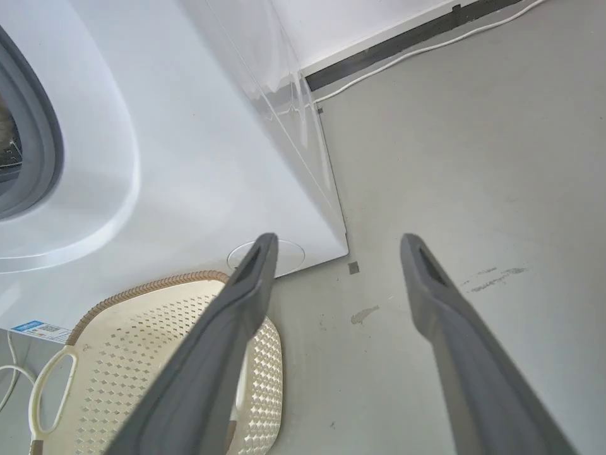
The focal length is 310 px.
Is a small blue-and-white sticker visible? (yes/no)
yes
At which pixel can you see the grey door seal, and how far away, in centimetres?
43,127, 28.7 cm
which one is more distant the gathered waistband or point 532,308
I'd need a view that shows the gathered waistband, and this one doesn't.
